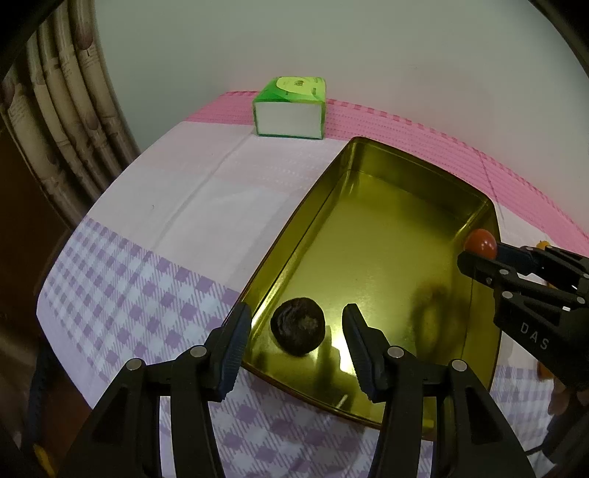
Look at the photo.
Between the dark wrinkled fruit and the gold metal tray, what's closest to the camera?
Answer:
Looks like the dark wrinkled fruit.
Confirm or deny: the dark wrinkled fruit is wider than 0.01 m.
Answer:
yep
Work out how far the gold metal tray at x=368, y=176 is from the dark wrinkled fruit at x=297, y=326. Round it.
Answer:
They're about 0.19 m apart.
